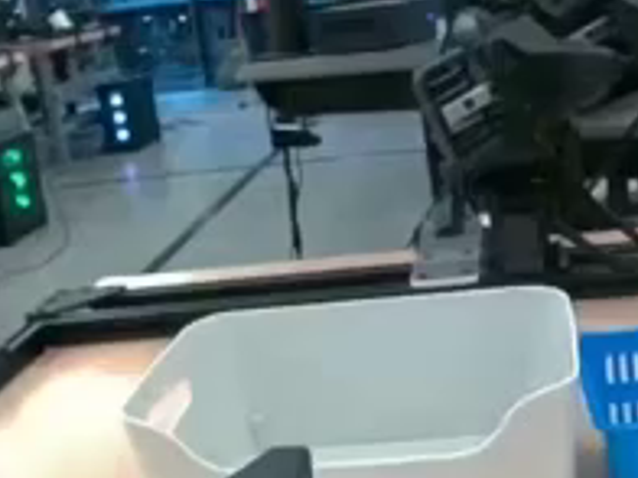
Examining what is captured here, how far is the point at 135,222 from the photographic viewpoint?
4874mm

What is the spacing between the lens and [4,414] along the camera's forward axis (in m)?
0.686

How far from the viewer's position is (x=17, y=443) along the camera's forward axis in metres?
0.635

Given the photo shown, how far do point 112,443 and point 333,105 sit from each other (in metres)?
0.684

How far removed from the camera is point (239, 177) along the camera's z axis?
200.25 inches

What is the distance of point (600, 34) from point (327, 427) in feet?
0.857

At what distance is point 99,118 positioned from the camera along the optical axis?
556.6 cm

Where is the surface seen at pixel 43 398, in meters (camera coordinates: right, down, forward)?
(-0.178, 0.105, 0.707)

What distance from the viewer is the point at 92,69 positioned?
5.536 m

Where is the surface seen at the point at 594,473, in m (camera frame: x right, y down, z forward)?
(0.132, 0.113, 0.491)

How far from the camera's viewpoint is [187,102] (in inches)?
221.39

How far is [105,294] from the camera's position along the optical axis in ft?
2.829

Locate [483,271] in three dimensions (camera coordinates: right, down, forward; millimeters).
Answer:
(122, 24, 768)

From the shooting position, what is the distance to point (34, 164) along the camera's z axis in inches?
194.07

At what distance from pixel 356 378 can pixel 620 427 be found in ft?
0.559

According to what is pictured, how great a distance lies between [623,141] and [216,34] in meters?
4.679
